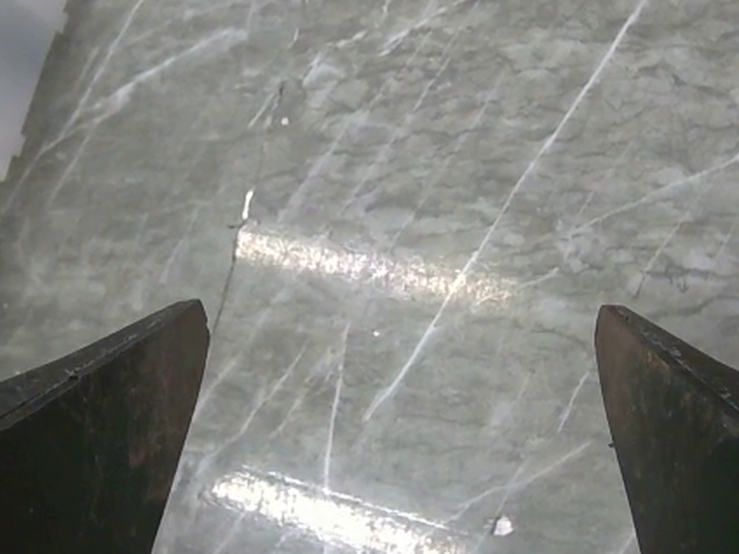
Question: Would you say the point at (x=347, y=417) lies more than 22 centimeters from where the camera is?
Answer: Yes

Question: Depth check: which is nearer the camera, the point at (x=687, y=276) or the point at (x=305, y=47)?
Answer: The point at (x=687, y=276)

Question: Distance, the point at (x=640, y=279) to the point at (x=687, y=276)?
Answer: 2.1 centimeters

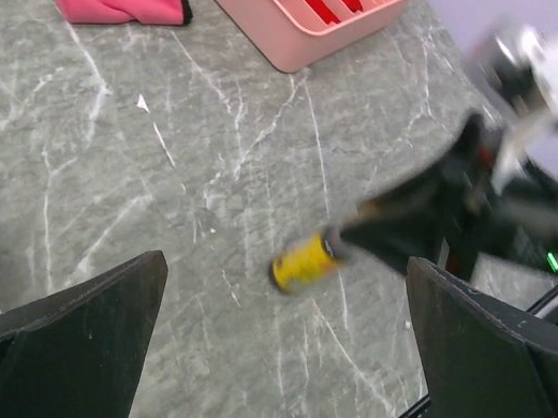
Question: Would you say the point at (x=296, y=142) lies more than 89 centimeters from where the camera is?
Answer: No

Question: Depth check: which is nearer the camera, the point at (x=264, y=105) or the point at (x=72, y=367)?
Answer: The point at (x=72, y=367)

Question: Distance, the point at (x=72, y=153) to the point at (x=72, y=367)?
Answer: 36.6 centimeters

